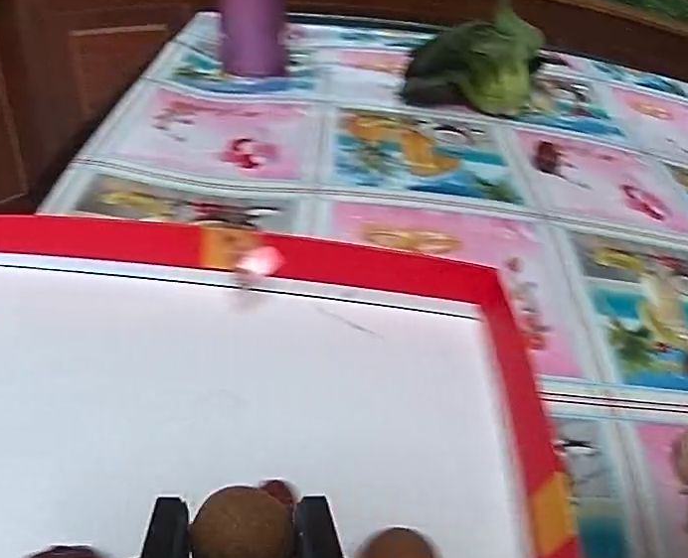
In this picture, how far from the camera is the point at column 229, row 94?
Around 49.0 cm.
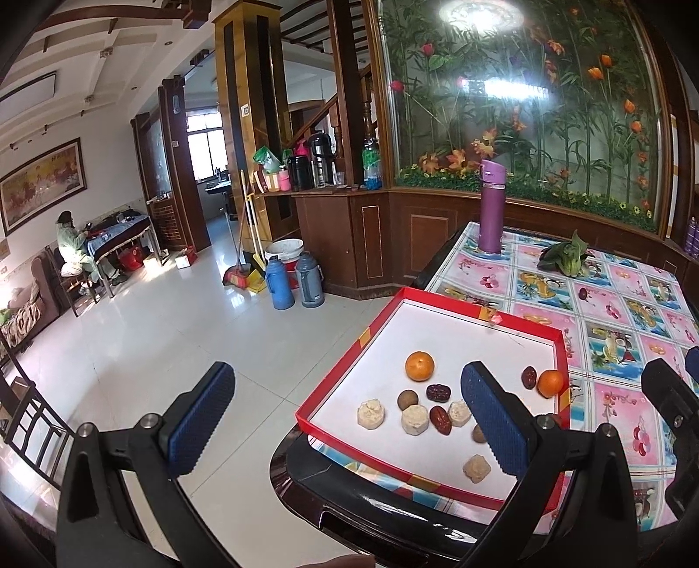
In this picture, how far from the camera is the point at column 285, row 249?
Around 192.5 cm.
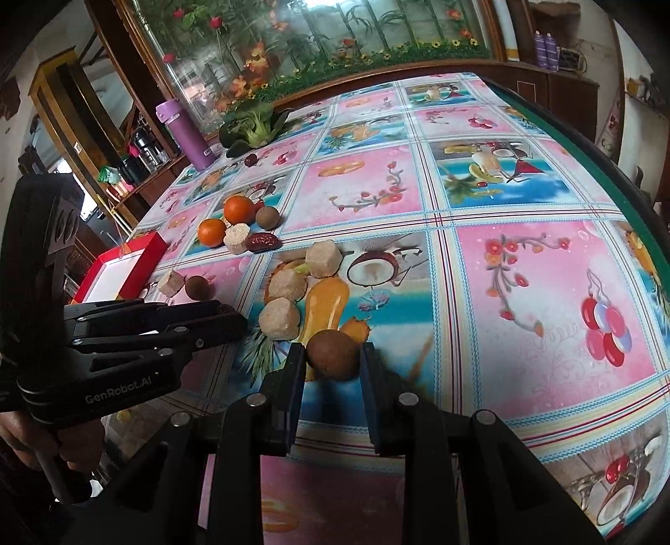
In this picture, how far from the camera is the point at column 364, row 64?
Around 92.6 cm.
